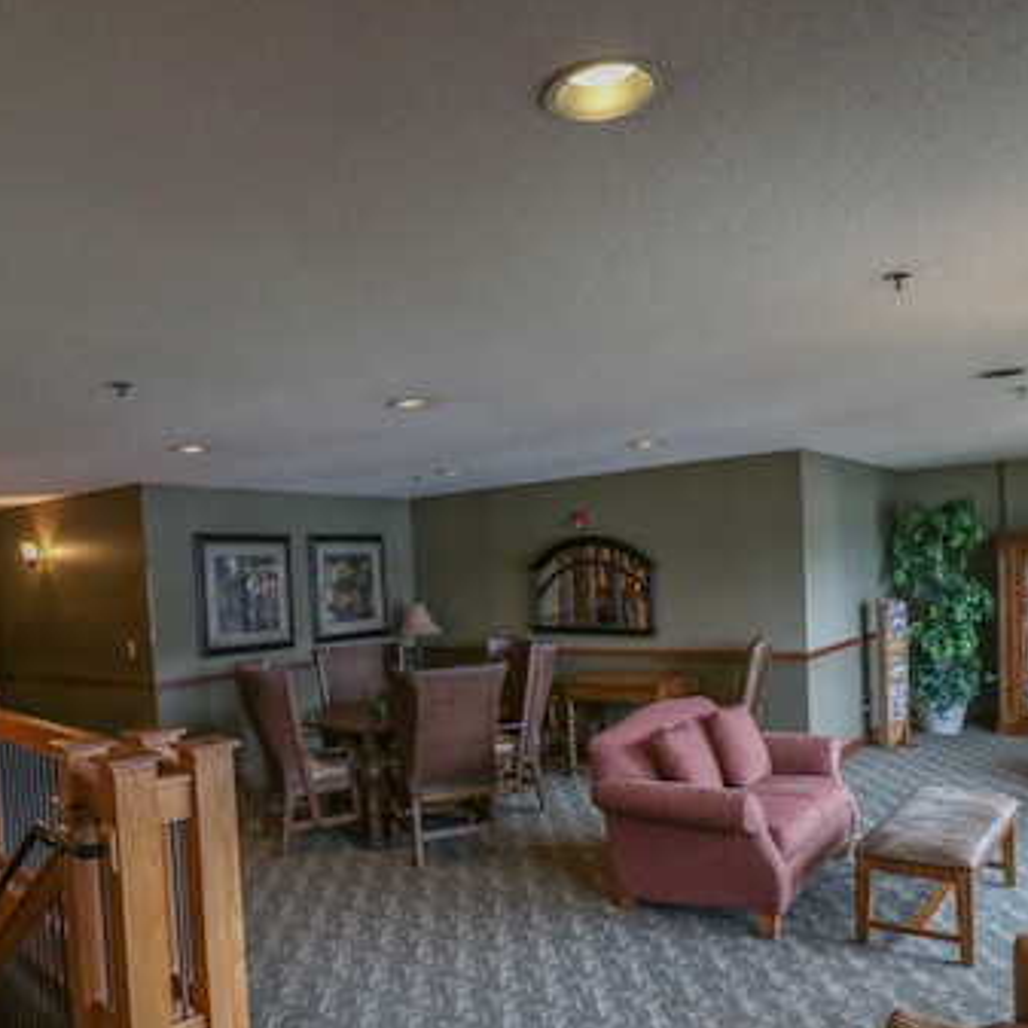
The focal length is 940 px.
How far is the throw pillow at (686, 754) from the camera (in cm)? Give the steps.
Edge pixels: (683, 721), (708, 787)
Real size ≈ 31.5 cm
Apparent size = √((708 - 683)² + (787 - 721)²) = 71 px
Distance from the camera = focal length · real size / apparent size = 940 · 31.5 / 71 = 417.0 cm
